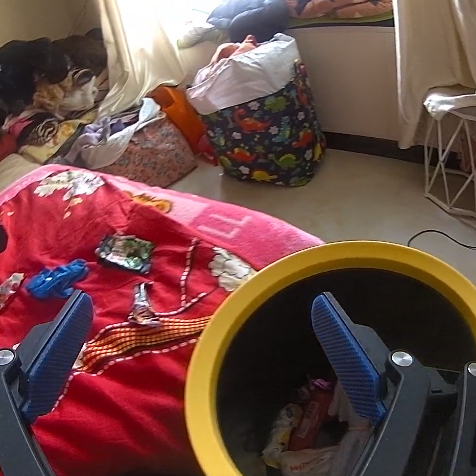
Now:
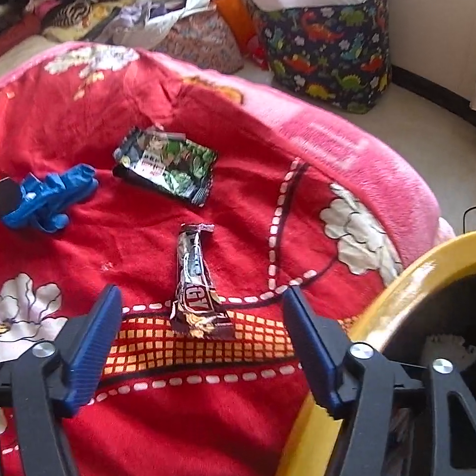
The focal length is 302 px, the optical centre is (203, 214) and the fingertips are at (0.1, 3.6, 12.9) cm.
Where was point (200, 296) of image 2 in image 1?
[144, 310]
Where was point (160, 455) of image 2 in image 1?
[132, 395]
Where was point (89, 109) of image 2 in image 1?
[76, 224]
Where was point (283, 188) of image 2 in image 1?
[188, 255]
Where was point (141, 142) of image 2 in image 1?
[110, 242]
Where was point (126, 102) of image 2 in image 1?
[98, 218]
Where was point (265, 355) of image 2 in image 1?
[180, 335]
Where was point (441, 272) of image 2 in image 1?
[273, 278]
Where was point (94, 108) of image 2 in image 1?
[79, 224]
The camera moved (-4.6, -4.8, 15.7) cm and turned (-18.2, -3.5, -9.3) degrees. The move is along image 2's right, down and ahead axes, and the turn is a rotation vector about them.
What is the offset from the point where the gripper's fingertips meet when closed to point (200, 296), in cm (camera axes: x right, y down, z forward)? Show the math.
Match in image 1: (144, 310)
Lens distortion: small
Without the rotation = (144, 310) rotated by (18.2, 3.5, 9.3) degrees = (159, 202)
Shift in y = 202 - 296 = -94 px
Pixels from centre = 202 - 214 = -12 px
Depth = (focal length * move down - pixels from centre * move ahead) / shift = (302 * (-4.8) - (-12) * 15.7) / (-94) = (-1449.6 - (-188.4)) / (-94) = -1261.2 / (-94) = 13.4 cm
Right of the camera = (x - centre x) * depth / focal length = (200 - 203) * 13.4 / 302 = -0.1 cm
Down from the camera = (y - centre y) * depth / focal length = (296 - 214) * 13.4 / 302 = 3.6 cm
Offset = (right, down, depth) - fingertips = (-0.1, 3.6, 13.4) - (0.1, 3.6, 12.9) = (-0.2, 0.0, 0.5) cm
Between the fingers? yes
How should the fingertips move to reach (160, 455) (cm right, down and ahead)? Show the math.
Match in image 1: (132, 395)
Lens distortion: too large to triangulate
Estimated depth ~ 11.0 cm
Right of the camera ~ -2.1 cm
Down from the camera ~ 11.7 cm
Offset = (right, down, depth) - fingertips = (-2.1, 11.7, 11.0) - (0.1, 3.6, 12.9) = (-2.2, 8.1, -1.9) cm
Between the fingers? no
